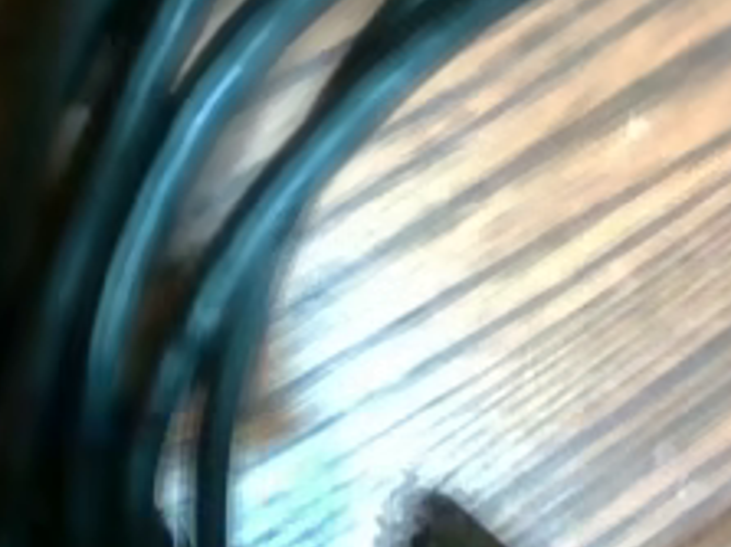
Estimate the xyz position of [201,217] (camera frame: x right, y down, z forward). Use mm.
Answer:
(-16, -5, 99)

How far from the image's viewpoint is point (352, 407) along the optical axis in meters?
0.12

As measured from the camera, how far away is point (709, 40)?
0.12m

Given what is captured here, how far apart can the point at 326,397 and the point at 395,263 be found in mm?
16

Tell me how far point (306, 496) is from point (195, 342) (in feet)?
0.08

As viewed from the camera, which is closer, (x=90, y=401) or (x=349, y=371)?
(x=90, y=401)

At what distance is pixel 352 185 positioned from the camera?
0.11m

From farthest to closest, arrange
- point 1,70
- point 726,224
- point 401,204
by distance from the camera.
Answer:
point 726,224 > point 401,204 > point 1,70

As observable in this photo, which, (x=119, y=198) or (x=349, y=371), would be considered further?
(x=349, y=371)

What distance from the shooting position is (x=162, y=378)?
0.322 feet

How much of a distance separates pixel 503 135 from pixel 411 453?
36 mm

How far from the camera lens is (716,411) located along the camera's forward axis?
0.14 m

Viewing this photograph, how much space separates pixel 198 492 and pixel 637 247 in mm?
57

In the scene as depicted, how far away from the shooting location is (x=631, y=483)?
138 mm

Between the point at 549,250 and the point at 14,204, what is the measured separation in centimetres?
6.0

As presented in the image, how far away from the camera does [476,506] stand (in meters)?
0.13

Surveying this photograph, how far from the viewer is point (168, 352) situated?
98 millimetres

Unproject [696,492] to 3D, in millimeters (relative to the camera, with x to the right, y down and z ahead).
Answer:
(40, 27, 144)

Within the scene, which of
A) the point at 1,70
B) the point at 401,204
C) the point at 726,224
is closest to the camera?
the point at 1,70

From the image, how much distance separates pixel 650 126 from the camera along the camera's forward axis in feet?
0.40

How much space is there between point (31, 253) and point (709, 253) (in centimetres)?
8.1

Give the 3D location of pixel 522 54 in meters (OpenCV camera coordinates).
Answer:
(0.016, -0.023, 0.112)
